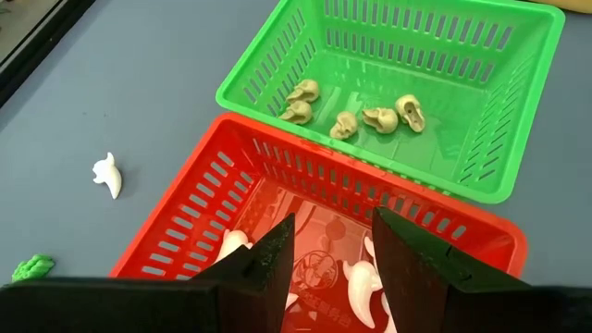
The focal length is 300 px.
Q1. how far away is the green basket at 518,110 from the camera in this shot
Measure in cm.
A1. Around 14.3 centimeters.

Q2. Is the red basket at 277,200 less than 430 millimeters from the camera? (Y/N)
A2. Y.

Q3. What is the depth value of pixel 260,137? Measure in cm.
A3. Around 16.6 centimeters.

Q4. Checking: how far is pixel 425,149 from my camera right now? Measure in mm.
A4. Around 196 millimeters.

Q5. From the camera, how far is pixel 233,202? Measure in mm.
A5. Around 193 millimeters.

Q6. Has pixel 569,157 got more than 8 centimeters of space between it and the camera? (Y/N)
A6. Y.

